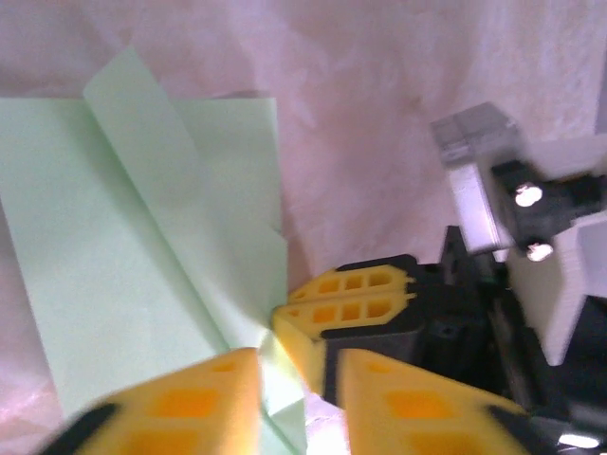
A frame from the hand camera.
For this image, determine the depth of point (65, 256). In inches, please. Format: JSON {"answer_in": 4.6}
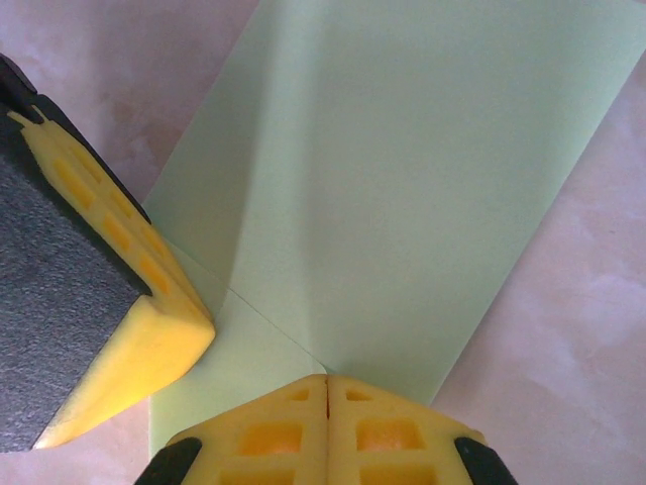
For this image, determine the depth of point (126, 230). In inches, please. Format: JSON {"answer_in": 3.3}
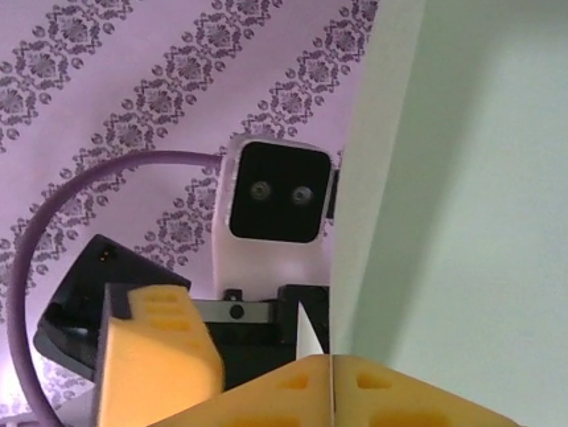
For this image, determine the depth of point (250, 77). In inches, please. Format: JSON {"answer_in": 28.1}
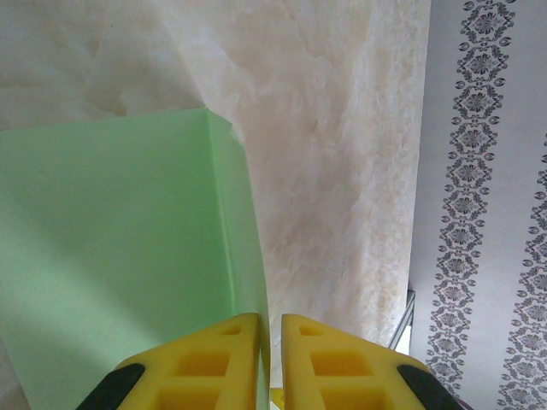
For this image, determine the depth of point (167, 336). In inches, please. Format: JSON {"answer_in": 5.7}
